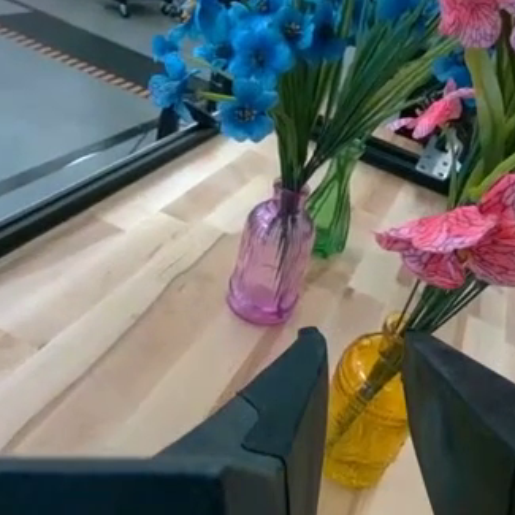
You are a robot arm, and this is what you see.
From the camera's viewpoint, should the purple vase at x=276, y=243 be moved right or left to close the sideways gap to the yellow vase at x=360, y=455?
Right
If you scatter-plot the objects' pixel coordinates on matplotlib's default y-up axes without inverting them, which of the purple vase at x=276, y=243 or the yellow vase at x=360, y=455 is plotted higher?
The yellow vase
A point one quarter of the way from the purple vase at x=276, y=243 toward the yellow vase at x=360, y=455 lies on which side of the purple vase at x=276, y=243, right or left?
Right
